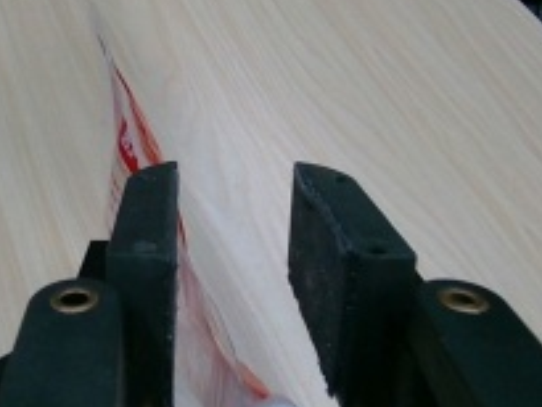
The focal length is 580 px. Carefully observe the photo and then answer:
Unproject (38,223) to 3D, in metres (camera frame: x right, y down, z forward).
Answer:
(-0.141, 0.012, 0.331)

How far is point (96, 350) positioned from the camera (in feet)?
0.200

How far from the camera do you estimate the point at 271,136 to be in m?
0.406

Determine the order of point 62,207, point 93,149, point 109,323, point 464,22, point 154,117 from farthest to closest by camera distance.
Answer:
point 464,22 → point 154,117 → point 93,149 → point 62,207 → point 109,323

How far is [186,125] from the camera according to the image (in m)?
0.393

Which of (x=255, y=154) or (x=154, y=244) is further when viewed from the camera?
(x=255, y=154)

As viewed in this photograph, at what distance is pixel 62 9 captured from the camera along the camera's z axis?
42.1 centimetres

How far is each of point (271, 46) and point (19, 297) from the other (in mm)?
268

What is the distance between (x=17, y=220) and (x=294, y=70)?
23.5 cm

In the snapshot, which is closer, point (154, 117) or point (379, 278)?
point (379, 278)

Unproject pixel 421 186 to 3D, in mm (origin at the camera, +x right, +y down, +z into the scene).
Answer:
(102, -13, 416)

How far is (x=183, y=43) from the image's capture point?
1.417 feet

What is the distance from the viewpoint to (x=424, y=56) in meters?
0.486

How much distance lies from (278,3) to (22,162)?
0.254 metres

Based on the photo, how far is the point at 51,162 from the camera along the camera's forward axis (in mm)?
353

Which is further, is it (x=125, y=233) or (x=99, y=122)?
(x=99, y=122)

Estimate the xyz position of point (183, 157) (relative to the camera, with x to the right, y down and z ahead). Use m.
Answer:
(-0.059, -0.031, 0.380)

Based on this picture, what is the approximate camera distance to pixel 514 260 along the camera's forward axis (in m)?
0.404

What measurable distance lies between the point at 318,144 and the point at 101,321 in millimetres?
356

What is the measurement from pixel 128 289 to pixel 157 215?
0.050 feet

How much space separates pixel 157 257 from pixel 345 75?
1.312ft

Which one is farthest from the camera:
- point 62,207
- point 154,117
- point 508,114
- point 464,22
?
point 464,22

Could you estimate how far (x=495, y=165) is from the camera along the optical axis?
0.444m
